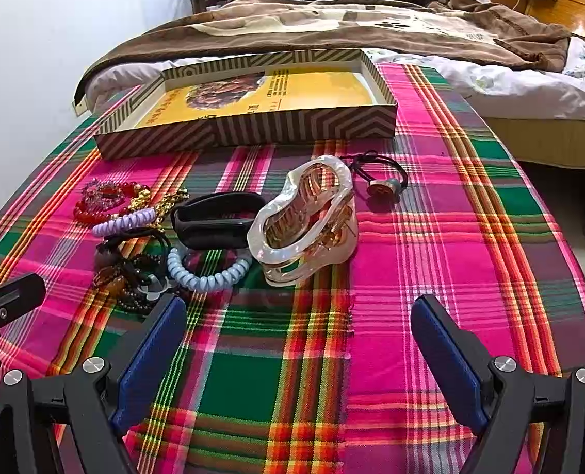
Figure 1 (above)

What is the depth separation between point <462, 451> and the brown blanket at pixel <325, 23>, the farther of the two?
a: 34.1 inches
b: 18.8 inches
a
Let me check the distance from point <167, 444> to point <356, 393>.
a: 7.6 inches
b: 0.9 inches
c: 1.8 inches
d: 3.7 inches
d
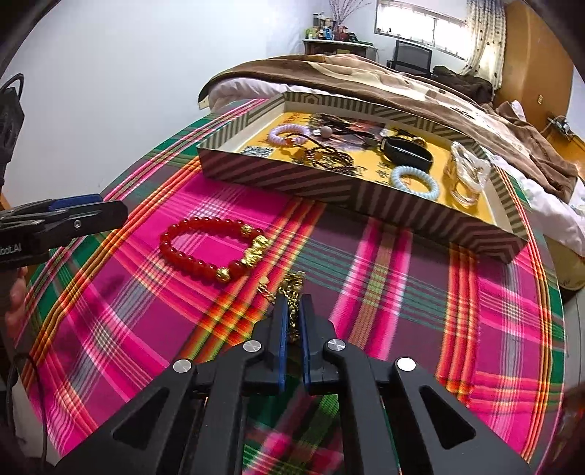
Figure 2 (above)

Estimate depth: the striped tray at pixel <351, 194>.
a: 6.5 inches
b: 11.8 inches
a
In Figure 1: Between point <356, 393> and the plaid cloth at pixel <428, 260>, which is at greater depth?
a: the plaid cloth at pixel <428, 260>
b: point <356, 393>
a
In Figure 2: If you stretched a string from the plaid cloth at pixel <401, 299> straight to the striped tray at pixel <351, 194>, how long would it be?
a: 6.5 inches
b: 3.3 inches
b
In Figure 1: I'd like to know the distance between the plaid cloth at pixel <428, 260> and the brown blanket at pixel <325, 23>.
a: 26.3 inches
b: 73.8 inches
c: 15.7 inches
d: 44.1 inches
d
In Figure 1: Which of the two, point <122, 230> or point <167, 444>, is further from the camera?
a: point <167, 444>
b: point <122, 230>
b
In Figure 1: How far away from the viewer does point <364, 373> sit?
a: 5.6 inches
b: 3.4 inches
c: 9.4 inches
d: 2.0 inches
a
